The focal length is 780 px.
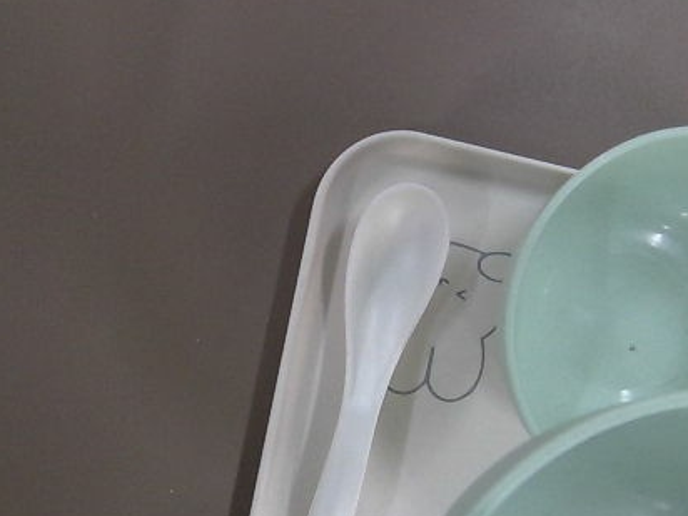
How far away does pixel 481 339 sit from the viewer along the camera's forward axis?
1.013 ft

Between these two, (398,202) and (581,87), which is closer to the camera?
(398,202)

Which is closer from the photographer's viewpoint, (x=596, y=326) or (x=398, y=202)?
(x=398, y=202)

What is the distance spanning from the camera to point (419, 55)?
31.1 centimetres

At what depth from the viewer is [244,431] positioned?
0.966 ft

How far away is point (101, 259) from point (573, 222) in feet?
0.579

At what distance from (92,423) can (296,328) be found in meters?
0.084

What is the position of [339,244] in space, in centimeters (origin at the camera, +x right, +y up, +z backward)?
(-0.2, 0.5, -30.1)

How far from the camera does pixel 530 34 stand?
0.318 metres

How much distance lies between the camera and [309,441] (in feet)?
0.967

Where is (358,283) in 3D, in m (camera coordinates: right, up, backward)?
(0.005, -0.009, -0.289)

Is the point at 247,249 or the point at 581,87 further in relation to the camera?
the point at 581,87

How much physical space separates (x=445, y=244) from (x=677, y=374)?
0.367ft

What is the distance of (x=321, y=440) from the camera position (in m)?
0.293

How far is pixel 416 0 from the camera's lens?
31.2 centimetres

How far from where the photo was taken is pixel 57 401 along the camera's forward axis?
11.23 inches

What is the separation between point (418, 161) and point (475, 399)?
3.81 inches

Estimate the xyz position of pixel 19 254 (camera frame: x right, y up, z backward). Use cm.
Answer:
(-12.0, 0.1, -28.6)

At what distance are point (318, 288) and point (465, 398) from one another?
7.3cm

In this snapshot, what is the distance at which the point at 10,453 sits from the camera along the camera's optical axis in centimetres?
28.2
